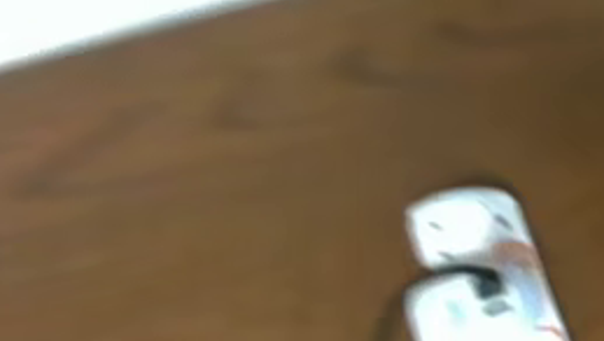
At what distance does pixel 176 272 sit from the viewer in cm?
51.7

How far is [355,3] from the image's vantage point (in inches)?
22.60

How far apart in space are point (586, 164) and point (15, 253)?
0.385m

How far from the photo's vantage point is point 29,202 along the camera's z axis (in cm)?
56.7

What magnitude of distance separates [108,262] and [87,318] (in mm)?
38

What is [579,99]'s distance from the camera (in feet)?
1.632

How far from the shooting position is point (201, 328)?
49.6cm

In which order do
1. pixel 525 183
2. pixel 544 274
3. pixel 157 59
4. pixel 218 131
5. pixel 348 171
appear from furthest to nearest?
1. pixel 157 59
2. pixel 218 131
3. pixel 348 171
4. pixel 525 183
5. pixel 544 274

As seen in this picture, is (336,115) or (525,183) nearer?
(525,183)

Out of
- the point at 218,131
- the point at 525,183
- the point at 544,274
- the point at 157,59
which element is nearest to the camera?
the point at 544,274

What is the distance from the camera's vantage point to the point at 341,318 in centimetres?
47.5

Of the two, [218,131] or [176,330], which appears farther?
[218,131]

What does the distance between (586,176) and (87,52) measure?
376 millimetres

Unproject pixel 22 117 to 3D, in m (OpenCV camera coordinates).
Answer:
(-0.194, -0.036, 0.599)

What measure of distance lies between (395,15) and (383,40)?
2.4cm

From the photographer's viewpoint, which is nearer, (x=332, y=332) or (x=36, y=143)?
(x=332, y=332)

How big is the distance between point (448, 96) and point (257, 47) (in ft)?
0.484

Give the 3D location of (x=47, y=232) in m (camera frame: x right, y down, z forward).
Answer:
(-0.165, 0.042, 0.553)

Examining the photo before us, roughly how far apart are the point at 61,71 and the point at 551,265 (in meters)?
0.383

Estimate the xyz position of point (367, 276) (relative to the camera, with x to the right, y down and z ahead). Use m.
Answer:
(0.043, 0.067, 0.482)

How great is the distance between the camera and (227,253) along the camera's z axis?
1.686 feet

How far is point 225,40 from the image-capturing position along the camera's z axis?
1.924 ft

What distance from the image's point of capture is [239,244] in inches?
20.24
